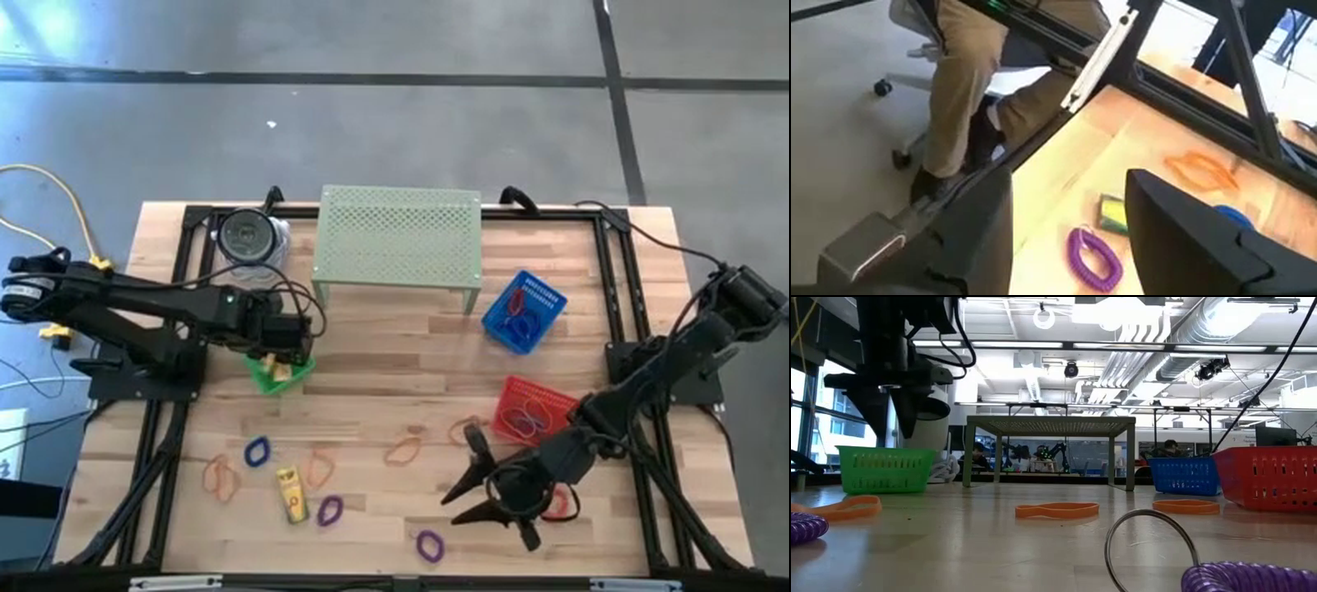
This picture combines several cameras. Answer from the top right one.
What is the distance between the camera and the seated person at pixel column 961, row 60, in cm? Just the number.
114.2
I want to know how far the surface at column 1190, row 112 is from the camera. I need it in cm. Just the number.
60.8
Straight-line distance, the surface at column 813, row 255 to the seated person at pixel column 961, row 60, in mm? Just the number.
635
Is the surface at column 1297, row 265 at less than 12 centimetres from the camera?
Yes
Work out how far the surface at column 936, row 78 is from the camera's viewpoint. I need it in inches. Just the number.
47.1
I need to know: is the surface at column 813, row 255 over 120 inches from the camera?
No
